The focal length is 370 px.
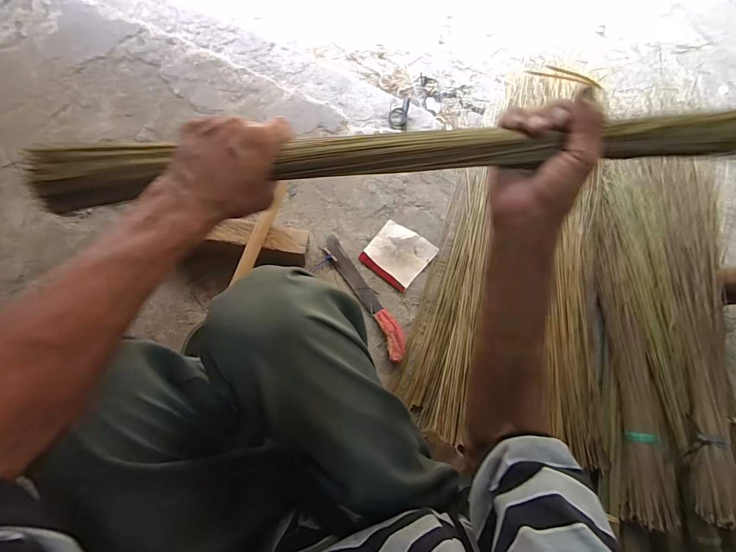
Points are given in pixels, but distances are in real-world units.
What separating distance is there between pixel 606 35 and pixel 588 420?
162.2 centimetres

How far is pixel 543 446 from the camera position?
34.5 centimetres

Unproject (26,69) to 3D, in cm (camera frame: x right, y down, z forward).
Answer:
(-82.5, -49.8, 87.5)

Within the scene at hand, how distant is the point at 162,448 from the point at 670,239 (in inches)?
39.32

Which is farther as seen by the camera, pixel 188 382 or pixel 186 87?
pixel 186 87

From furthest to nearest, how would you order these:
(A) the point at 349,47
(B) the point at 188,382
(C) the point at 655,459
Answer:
(A) the point at 349,47
(C) the point at 655,459
(B) the point at 188,382

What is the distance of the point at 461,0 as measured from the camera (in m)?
1.548

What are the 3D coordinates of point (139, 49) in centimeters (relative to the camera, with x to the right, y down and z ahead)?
(-57.3, -56.7, 91.2)

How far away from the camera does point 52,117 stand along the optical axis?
33.63 inches

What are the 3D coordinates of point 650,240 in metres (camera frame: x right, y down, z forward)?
(0.617, -0.077, 0.808)

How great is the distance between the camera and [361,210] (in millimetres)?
860

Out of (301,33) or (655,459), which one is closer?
(655,459)

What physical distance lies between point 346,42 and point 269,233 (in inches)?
40.78

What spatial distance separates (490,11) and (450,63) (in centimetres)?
35.6

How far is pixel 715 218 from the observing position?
80.8cm

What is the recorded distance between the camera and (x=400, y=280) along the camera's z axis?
82.4 cm

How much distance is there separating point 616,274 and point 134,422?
91.3 centimetres

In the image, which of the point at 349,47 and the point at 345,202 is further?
the point at 349,47

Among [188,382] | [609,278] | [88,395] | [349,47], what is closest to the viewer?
[88,395]

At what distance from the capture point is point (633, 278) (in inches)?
31.24

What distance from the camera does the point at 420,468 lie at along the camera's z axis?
1.516ft

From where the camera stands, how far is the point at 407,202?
34.37 inches

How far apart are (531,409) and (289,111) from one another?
842 millimetres
